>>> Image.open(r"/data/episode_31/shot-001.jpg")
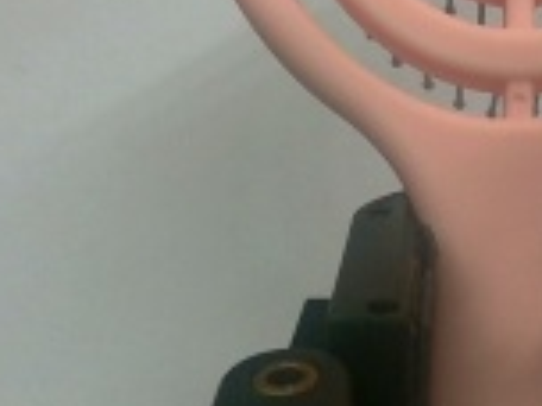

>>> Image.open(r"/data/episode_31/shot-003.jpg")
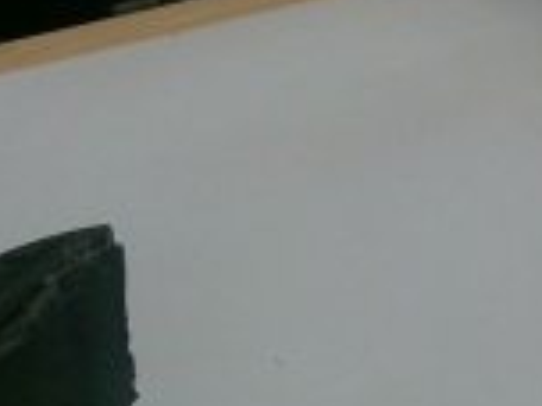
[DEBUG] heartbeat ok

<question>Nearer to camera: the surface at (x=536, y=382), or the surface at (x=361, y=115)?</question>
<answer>The surface at (x=536, y=382)</answer>
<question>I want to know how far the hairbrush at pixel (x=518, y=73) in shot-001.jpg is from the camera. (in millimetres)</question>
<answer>About 72 millimetres</answer>
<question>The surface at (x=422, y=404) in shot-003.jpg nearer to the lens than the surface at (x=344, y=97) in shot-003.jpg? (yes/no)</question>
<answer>Yes</answer>
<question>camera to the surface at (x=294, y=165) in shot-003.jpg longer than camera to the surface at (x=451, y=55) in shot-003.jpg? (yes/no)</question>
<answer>No</answer>
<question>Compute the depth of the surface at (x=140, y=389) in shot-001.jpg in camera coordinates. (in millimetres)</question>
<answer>About 213 millimetres</answer>
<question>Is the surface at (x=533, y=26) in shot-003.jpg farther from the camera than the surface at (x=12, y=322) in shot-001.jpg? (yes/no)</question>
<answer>Yes</answer>
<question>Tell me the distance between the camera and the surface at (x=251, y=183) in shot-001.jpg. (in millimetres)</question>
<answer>About 237 millimetres</answer>
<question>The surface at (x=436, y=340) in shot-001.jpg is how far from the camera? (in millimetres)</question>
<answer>About 80 millimetres</answer>
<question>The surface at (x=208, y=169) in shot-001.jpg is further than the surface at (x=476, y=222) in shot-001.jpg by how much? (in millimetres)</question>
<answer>About 168 millimetres</answer>
